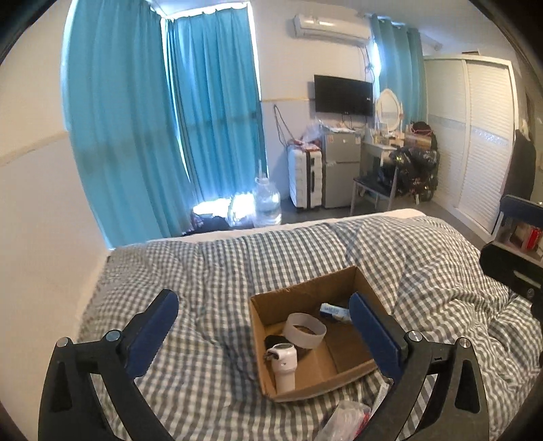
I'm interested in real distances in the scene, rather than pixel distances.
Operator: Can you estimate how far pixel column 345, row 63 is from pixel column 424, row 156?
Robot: roughly 59.5 inches
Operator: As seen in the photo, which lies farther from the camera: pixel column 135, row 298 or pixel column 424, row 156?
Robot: Pixel column 424, row 156.
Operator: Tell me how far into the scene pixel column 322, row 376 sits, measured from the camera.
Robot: Depth: 12.1 inches.
